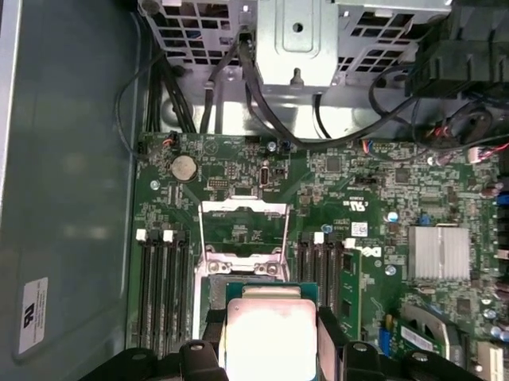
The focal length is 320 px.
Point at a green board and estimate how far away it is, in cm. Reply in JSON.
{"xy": [338, 188], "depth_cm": 26.1}
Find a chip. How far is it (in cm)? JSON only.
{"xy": [332, 162], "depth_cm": 26.3}
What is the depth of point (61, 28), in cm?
14.3
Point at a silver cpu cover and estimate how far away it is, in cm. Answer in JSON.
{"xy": [439, 255], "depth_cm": 24.9}
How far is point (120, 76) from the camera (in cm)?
22.4
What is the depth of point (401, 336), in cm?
22.6
